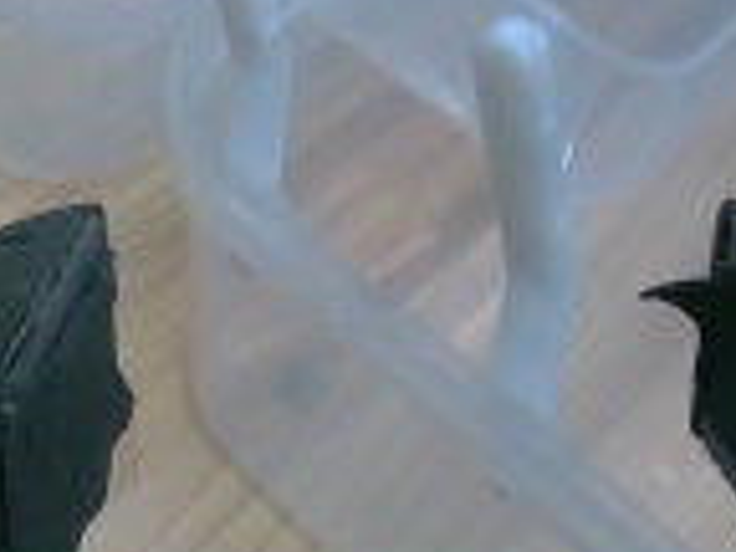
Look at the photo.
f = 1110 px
Input: How far does pixel (191, 69) lie from the point of view of this shot?
Output: 7.5 inches
Input: i need the depth for pixel (176, 493)
Output: 10.1 inches
Input: Tell me which of pixel (488, 84) and pixel (38, 299) sits nearer to the lens.
Output: Pixel (38, 299)
Input: Give the depth of pixel (84, 273) relative to the camera.
Output: 3.8 inches
Input: is pixel (145, 58) closer than 20 inches to the camera
Output: Yes
